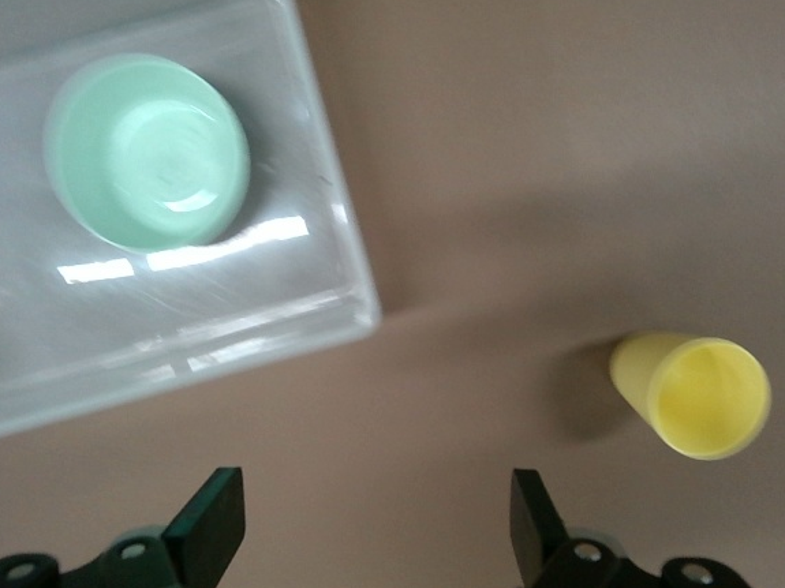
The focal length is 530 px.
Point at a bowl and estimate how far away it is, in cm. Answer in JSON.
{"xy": [148, 150], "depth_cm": 36.7}
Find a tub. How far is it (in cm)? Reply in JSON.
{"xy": [326, 179], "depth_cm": 37.5}
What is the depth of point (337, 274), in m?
0.387
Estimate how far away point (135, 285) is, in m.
0.383
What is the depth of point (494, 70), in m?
0.371
